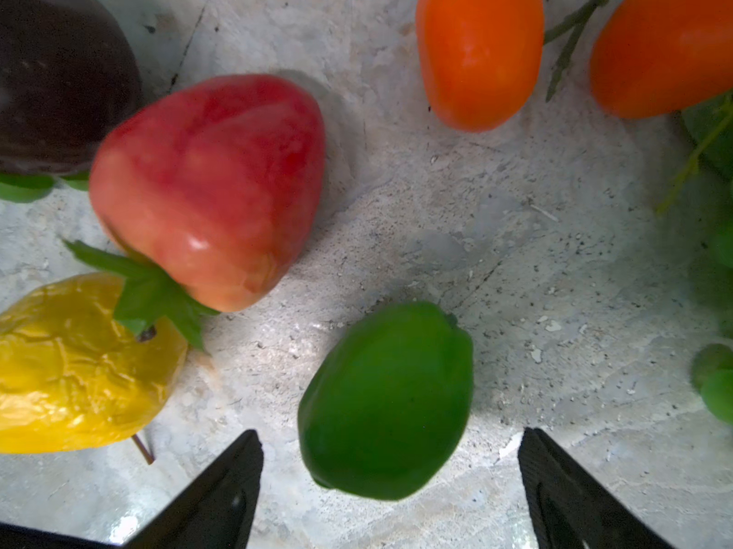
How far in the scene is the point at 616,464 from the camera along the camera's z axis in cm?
12.1

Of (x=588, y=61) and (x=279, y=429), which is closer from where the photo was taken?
(x=588, y=61)

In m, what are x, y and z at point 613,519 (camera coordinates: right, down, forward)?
(0.049, 0.046, 0.058)

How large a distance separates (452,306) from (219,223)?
8.6 centimetres

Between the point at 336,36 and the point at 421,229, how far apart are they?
0.075 meters

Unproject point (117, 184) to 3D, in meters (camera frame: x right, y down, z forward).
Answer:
(-0.061, -0.021, 0.081)

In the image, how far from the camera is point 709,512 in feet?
0.389

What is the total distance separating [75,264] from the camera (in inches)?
5.57

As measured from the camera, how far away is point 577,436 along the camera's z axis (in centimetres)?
12.2

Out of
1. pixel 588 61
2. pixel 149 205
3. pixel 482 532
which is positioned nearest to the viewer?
pixel 149 205

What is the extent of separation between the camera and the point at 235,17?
0.120m

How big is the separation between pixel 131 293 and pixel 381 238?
0.079 meters

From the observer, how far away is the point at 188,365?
0.461ft

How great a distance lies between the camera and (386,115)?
0.383ft

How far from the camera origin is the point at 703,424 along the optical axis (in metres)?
0.115

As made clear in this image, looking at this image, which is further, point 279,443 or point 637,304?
point 279,443

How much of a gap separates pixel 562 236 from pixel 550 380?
0.055 metres
